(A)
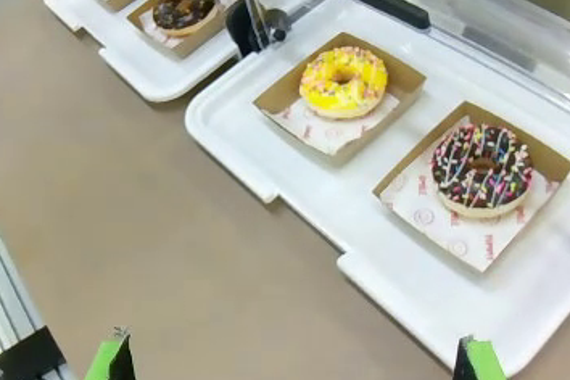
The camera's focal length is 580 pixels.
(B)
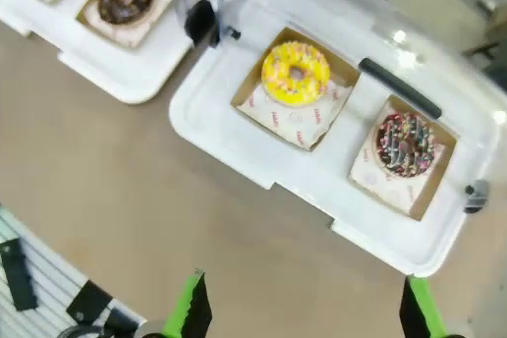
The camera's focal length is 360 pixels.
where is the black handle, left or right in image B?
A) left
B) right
B
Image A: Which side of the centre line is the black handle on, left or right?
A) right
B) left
A
